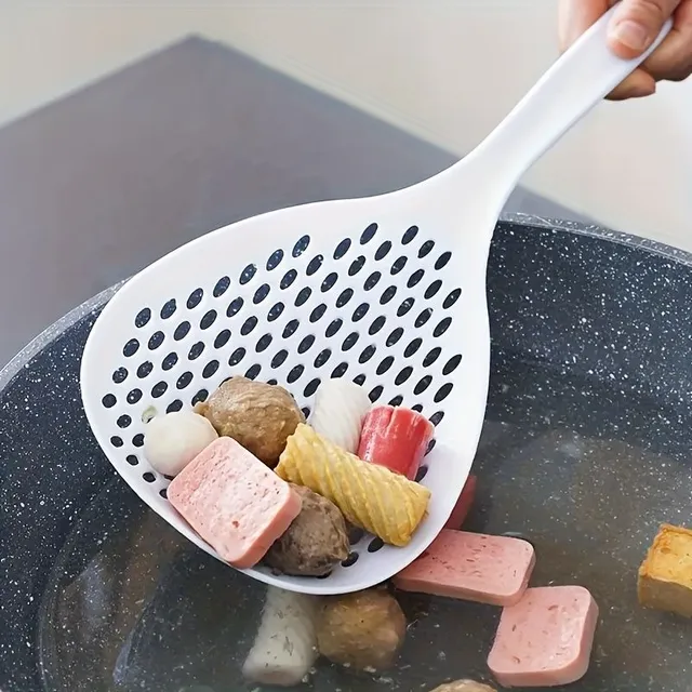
Prompt: How much distance lies between the brown meatball at pixel 253,416 and the perforated scoop at pixel 336,309, point to point? Tell me briefly.
Response: Around 0.068 meters, point to point.

Prompt: How much distance lies between the red and white crab stick at pixel 395,439 and the spot at 411,448, point to point? Tell me briefly.
Response: Around 0.008 meters, point to point.

Prompt: How much distance lies between the pink ham slice at pixel 471,568 and the spot at 374,389, point to point? Tell me briefly.
Response: Around 0.089 meters, point to point.

Prompt: How much distance lies between the yellow bean curd roll at pixel 355,486 and the spot at 363,545, point to point? Tell me briefly.
Response: Around 0.034 meters, point to point.

Prompt: Please tell me the depth of the perforated scoop at pixel 336,309 as seen from the camera. Tell me briefly.
Response: The camera is 0.663 meters from the perforated scoop at pixel 336,309.

